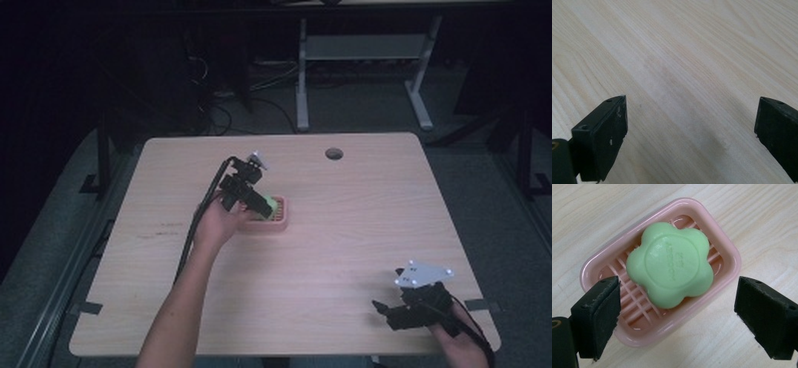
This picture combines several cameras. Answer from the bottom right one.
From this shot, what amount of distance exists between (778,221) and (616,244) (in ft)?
0.558

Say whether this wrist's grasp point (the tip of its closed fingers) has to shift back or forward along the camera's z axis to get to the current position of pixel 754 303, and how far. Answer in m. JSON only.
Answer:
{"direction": "back", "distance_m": 0.030}

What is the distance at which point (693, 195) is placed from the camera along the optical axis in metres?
0.178

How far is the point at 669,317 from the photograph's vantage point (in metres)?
0.134

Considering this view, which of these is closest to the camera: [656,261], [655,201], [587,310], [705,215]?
[587,310]

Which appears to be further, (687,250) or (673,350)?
(673,350)

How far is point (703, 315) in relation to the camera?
16.8 cm

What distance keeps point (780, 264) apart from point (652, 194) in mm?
154

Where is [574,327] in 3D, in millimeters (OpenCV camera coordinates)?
(-40, 20, 63)

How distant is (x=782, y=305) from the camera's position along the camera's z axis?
0.069 meters

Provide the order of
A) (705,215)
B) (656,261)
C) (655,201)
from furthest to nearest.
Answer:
(655,201) > (705,215) > (656,261)

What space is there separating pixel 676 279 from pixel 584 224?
0.118m

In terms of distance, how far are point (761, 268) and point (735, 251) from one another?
53 millimetres

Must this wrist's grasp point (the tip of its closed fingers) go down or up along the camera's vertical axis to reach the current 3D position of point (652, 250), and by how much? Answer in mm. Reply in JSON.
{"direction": "up", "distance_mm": 25}

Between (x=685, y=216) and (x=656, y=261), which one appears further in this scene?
(x=685, y=216)

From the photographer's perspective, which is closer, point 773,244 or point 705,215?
point 705,215

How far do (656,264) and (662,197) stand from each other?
0.095 metres

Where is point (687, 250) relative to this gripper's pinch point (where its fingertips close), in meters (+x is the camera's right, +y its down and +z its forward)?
(0.006, -0.025, 0.005)

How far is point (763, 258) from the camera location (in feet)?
0.594

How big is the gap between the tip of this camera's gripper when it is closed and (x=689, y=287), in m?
0.009

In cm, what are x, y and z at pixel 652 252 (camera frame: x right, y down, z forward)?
(-1.6, -1.6, 11.6)

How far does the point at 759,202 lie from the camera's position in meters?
0.185

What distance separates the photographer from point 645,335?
130 mm

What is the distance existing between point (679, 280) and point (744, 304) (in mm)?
44

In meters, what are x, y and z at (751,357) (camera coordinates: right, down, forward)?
(0.075, 0.081, 0.170)

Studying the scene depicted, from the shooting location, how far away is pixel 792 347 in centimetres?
7.0

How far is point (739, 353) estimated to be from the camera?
16.9 centimetres
